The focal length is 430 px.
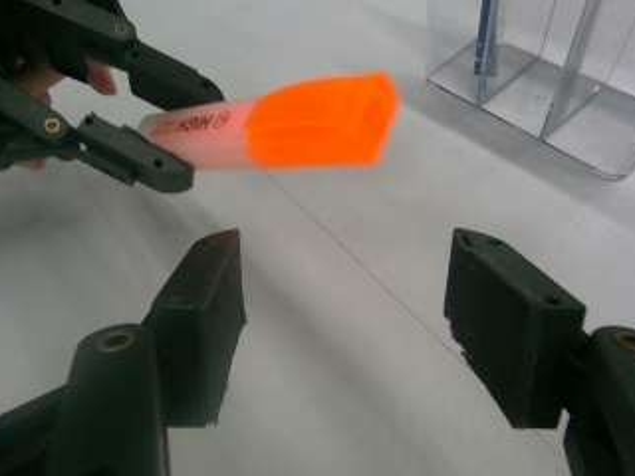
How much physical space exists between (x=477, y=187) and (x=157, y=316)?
193 mm

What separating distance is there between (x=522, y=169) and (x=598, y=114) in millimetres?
47

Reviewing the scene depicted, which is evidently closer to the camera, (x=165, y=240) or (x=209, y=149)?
(x=209, y=149)

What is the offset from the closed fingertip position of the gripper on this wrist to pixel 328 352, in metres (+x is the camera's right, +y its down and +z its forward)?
(-0.001, 0.043, 0.080)

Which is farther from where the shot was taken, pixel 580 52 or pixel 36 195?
pixel 36 195

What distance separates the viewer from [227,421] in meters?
0.18

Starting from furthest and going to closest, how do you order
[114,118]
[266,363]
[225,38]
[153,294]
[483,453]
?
1. [225,38]
2. [114,118]
3. [153,294]
4. [266,363]
5. [483,453]

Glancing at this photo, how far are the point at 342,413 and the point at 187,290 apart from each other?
125mm

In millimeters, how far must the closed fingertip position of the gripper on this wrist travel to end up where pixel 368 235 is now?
110

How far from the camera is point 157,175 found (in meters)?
0.14

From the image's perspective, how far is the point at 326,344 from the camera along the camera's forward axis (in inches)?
7.66

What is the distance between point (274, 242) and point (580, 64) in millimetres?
160

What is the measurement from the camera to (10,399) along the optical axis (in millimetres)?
204

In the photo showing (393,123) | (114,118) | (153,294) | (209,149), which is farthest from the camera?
(114,118)

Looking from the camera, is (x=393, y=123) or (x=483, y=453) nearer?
(x=483, y=453)

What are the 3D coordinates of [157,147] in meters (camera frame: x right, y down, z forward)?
(-0.054, -0.030, 0.143)

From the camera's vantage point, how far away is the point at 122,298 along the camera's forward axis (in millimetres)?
225

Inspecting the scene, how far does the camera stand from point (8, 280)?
0.24m

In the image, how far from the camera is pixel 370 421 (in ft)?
0.57

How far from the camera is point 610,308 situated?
0.18 m

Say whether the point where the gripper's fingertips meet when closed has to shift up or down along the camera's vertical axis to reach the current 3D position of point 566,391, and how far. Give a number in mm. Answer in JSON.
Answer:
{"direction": "down", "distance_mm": 17}

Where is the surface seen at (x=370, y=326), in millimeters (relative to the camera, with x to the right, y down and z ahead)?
(24, 40, 195)

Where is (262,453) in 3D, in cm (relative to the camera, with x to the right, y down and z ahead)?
(-2.2, 8.8, 17.5)

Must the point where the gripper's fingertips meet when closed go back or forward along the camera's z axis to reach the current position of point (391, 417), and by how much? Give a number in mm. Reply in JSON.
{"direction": "forward", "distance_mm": 61}

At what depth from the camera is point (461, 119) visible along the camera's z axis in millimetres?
250

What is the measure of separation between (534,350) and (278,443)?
0.13m
